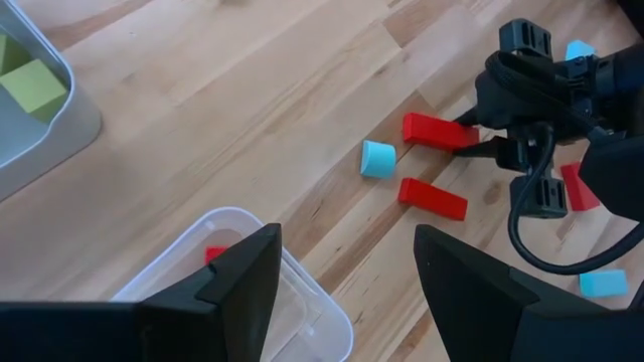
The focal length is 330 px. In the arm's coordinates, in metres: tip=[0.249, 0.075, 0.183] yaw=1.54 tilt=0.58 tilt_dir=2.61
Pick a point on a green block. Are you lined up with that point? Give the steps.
Green block: at (36, 89)
Going straight down, the gripper lands at: (271, 237)
Error right in the image ≈ -0.173 m
Error up in the image ≈ 0.104 m
Image right, in the arm's axes = (cos(yaw), sin(yaw)) = (cos(1.54), sin(1.54)) = (0.031, 1.000)
Image up, in the arm's axes = (-sin(yaw), cos(yaw)) = (-1.000, 0.031)
Move = error right * image right + error up * image up = -0.173 * (0.031, 1.000) + 0.104 * (-1.000, 0.031) = (-0.109, -0.170) m
Goal = tip + move = (0.249, 0.075) + (-0.109, -0.170) = (0.140, -0.095) m
Length of the move = sqrt((-0.109)^2 + (-0.170)^2) = 0.202 m
Lined up (within 0.02 m)? 0.202 >= 0.02, so no
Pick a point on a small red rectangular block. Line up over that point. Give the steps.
Small red rectangular block: at (585, 201)
Going straight down, the gripper lands at: (271, 237)
Error right in the image ≈ 0.394 m
Error up in the image ≈ 0.043 m
Image right, in the arm's axes = (cos(yaw), sin(yaw)) = (cos(1.54), sin(1.54)) = (0.031, 1.000)
Image up, in the arm's axes = (-sin(yaw), cos(yaw)) = (-1.000, 0.031)
Move = error right * image right + error up * image up = 0.394 * (0.031, 1.000) + 0.043 * (-1.000, 0.031) = (-0.031, 0.395) m
Goal = tip + move = (0.249, 0.075) + (-0.031, 0.395) = (0.218, 0.470) m
Length of the move = sqrt((-0.031)^2 + 0.395^2) = 0.396 m
Lined up already (within 0.02 m)? 0.396 >= 0.02, so no
